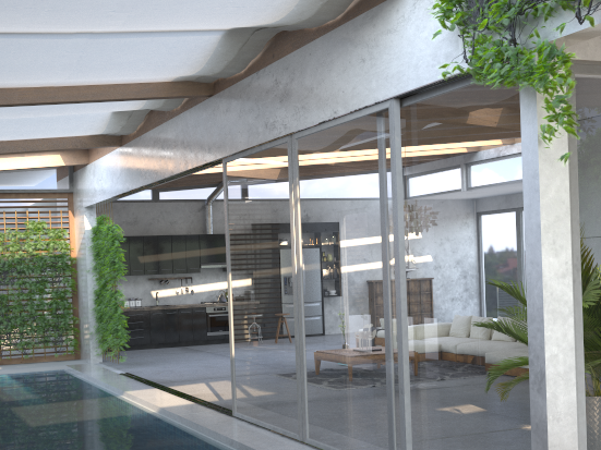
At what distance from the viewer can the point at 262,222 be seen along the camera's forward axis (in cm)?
927

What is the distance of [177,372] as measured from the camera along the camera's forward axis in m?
14.8

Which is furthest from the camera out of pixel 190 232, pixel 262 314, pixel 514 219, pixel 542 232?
pixel 190 232

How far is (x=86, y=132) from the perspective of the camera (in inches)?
524

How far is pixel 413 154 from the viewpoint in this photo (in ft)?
22.4

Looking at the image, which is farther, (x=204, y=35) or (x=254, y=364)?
(x=254, y=364)

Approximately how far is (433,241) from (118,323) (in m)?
9.91

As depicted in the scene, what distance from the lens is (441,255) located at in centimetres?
653

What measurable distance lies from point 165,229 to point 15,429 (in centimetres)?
1028

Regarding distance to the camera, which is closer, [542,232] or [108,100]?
[542,232]

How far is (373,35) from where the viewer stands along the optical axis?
714 cm

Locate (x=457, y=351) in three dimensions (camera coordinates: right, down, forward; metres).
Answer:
(1.04, 0.84, 6.35)

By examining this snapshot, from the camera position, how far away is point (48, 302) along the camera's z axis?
57.3 feet

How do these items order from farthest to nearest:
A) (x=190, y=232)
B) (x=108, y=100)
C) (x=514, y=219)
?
(x=190, y=232) > (x=108, y=100) > (x=514, y=219)

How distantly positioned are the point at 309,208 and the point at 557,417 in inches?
135

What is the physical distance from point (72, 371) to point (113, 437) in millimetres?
6817

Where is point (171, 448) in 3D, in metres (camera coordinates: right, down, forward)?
(-1.18, 2.05, 8.76)

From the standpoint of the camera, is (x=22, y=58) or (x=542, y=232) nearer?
(x=542, y=232)

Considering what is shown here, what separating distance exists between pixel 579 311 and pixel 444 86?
1.81m

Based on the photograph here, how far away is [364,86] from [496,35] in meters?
1.66

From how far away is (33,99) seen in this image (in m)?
9.73

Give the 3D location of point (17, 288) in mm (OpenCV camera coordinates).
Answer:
(-5022, 1125, 17101)

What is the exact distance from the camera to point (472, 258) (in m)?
6.18
